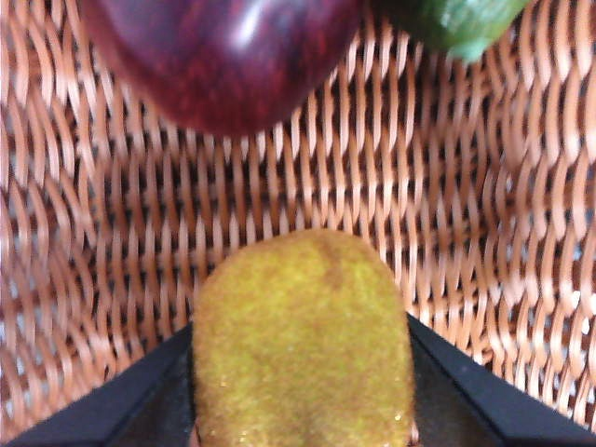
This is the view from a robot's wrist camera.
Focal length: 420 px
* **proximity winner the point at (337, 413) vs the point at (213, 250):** point at (337, 413)
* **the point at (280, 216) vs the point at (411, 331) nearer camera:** point at (411, 331)
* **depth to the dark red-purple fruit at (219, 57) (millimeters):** 82
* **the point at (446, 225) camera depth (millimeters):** 141
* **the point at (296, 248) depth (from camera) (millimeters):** 98
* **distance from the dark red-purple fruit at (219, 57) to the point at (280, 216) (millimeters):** 64
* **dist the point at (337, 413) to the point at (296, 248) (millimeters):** 36
